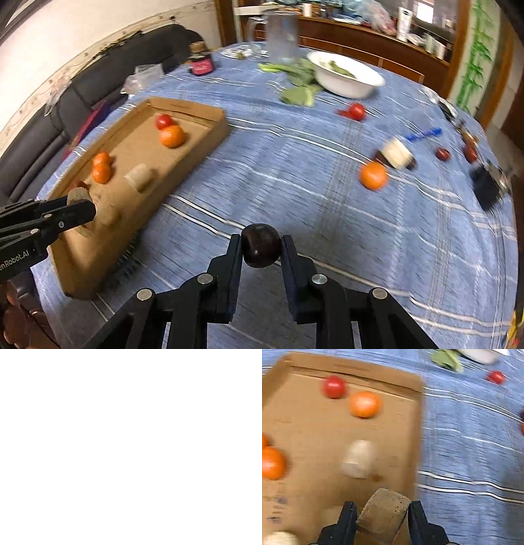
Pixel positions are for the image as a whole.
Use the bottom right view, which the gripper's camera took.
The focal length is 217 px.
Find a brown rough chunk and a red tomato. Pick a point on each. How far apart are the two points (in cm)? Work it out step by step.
Brown rough chunk: at (383, 522), depth: about 10.7 cm
Red tomato: at (334, 387), depth: about 25.8 cm
Difference in the image plane: about 13.1 cm
Depth difference = 25.8 - 10.7 = 15.1 cm
Straight-line distance = sqrt(difference in the image plane^2 + depth difference^2) = sqrt(13.1^2 + 15.1^2) = 20.0 cm
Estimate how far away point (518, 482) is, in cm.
24.4
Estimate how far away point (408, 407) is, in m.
0.287
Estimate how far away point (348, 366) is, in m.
0.278
